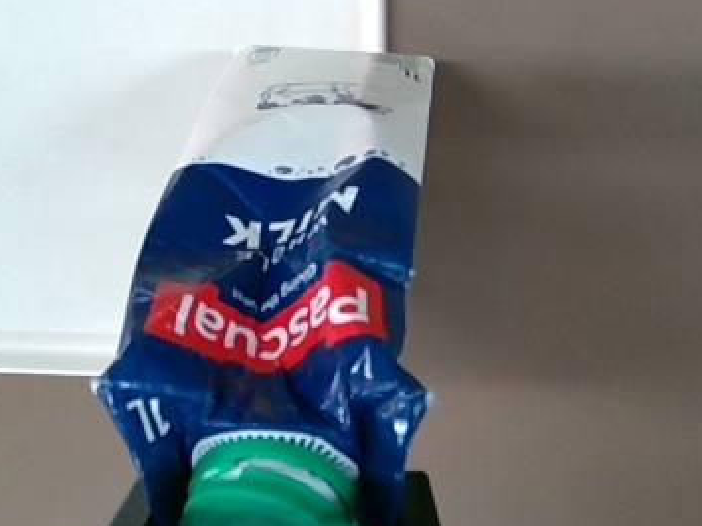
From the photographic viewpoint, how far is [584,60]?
1.016ft

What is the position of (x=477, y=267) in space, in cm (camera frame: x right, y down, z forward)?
(5.8, 0.2, 35.3)

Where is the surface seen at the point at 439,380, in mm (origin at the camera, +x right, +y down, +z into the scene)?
(44, 58, 380)

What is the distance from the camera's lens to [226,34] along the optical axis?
31.7 centimetres

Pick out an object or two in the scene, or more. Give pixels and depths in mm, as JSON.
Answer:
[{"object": "cream tray", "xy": [40, 196], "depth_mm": 359}, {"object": "milk", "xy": [285, 281], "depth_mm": 162}, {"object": "green cap", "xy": [277, 511], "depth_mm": 135}]

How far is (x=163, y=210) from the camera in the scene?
18.0 cm

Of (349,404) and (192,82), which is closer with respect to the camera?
(349,404)

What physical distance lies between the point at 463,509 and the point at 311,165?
279 mm

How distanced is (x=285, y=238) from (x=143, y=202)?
7.84 inches

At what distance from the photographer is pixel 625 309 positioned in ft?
1.16

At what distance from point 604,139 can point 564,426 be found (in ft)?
0.48

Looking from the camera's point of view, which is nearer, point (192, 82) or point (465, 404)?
point (192, 82)

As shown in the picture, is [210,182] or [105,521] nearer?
[210,182]

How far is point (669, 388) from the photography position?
0.37 metres

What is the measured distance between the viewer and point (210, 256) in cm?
16.8

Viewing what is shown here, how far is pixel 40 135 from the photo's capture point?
345 millimetres

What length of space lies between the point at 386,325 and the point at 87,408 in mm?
305

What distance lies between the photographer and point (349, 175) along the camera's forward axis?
18.5 cm
